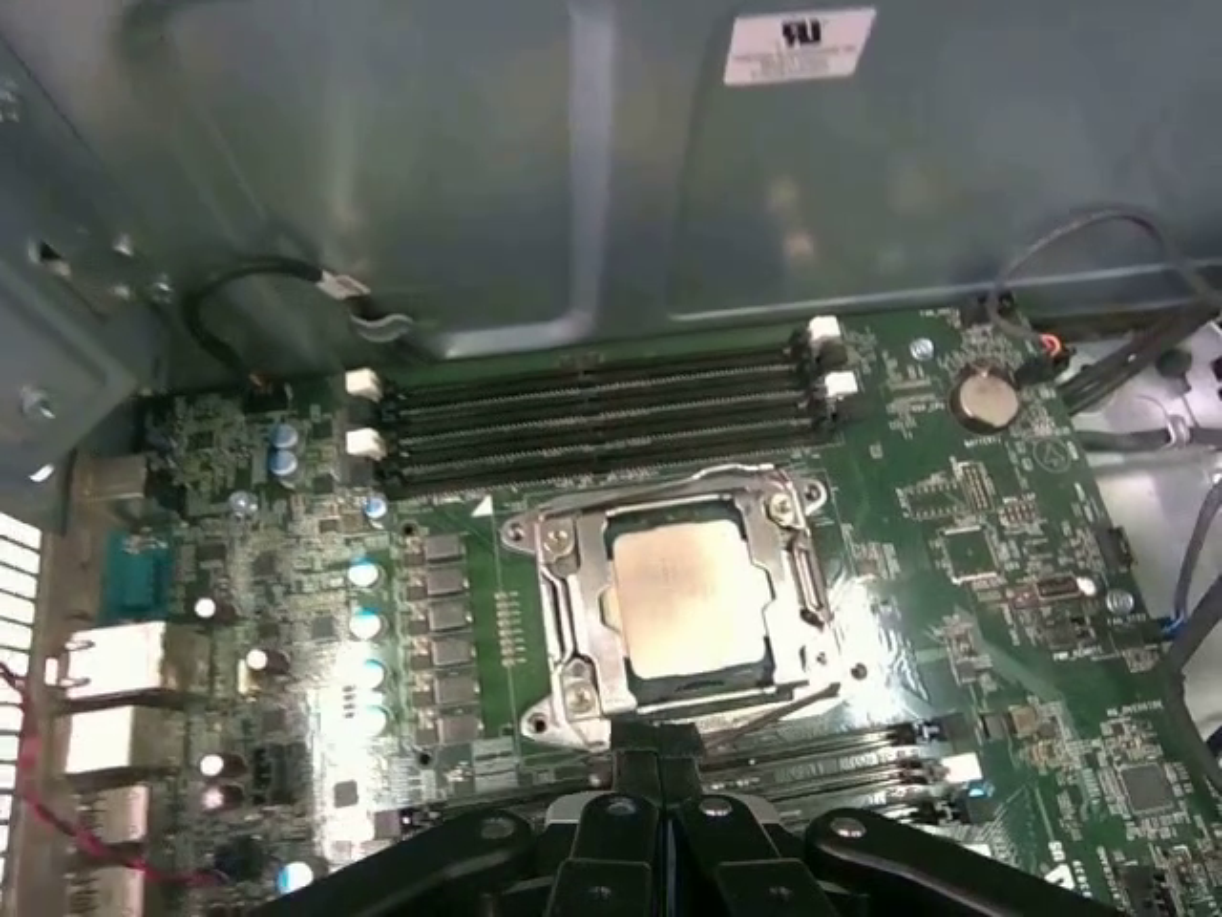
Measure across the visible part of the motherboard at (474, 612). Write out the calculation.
Physical size ≈ 32.8 cm
Opposite edges: (98, 613), (1161, 611)
Apparent size = sqrt((1161 - 98)^2 + (613 - 611)^2) = 1063 px
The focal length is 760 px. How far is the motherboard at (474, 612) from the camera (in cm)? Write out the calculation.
Depth = focal length * physical size / apparent size = 760 * 32.8 / 1063 = 23.5 cm
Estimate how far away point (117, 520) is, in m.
0.220
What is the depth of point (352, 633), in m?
0.222
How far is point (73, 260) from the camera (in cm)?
16.9
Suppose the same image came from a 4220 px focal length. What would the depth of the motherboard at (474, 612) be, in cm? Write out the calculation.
Depth = focal length * physical size / apparent size = 4220 * 32.8 / 1063 = 130.2 cm
